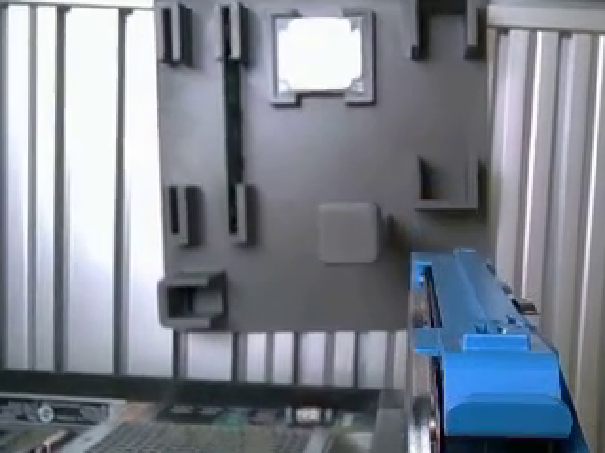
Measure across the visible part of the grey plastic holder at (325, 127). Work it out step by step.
Actual size ≈ 20.4 cm
Edges: (161, 159), (486, 155)
Size in the image = √((486 - 161)² + (159 - 155)²) = 325 px
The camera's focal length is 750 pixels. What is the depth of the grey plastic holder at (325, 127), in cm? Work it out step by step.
Distance = focal length · actual size / size in the image = 750 · 20.4 / 325 = 47.1 cm
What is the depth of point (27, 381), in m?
0.472
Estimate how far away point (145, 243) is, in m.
0.481
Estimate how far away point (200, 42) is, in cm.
46.0
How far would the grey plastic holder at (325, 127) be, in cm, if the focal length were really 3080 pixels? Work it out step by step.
Distance = focal length · actual size / size in the image = 3080 · 20.4 / 325 = 193.3 cm
